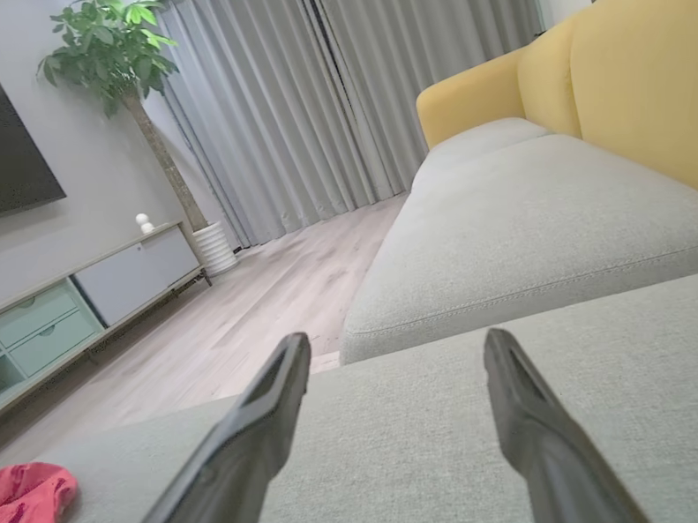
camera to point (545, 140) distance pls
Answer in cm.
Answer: Around 129.0 cm.
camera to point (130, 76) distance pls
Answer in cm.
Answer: Around 321.6 cm.
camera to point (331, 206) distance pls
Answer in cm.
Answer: Around 387.3 cm.
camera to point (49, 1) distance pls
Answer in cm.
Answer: Around 317.4 cm.
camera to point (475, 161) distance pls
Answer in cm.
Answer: Around 132.0 cm.
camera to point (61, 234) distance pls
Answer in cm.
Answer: Around 265.3 cm.
